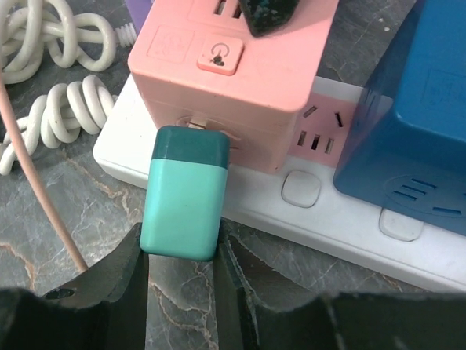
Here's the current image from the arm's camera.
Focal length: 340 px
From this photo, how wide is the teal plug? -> 2.6 centimetres
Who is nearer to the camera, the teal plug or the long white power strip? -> The teal plug
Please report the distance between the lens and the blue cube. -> 10.2 centimetres
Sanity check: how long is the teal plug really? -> 4.3 centimetres
